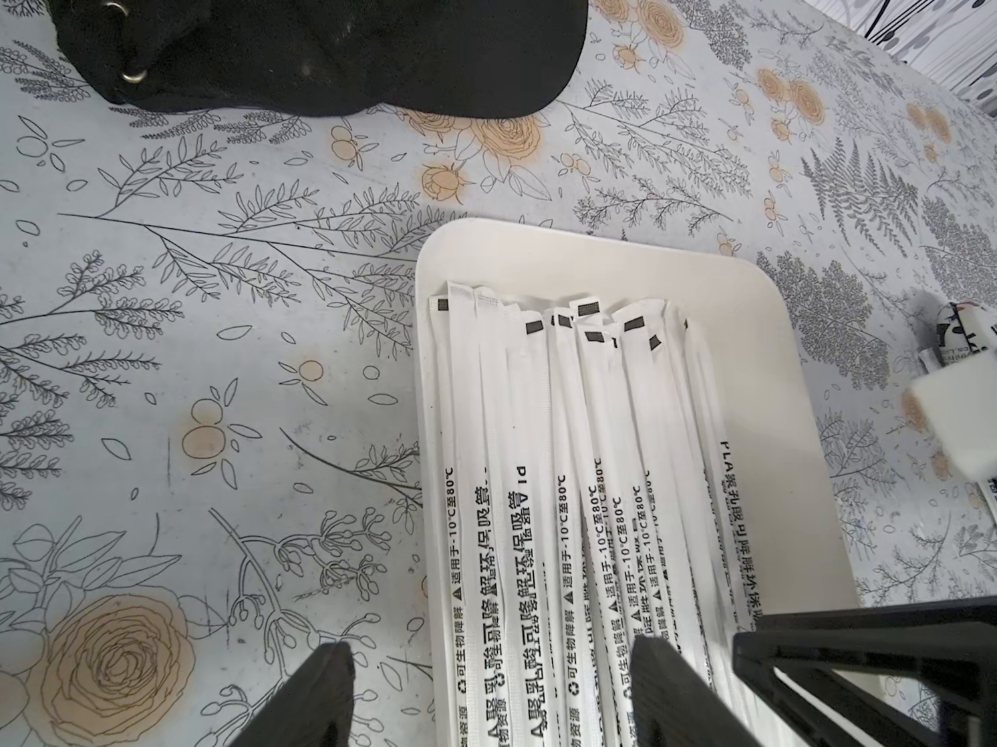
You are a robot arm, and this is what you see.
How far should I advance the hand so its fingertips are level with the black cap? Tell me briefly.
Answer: About 15.5 cm, forward only.
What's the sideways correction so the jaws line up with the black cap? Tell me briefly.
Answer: I'd say 7.2 cm to the left.
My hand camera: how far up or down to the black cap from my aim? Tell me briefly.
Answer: Go 12.2 cm up.
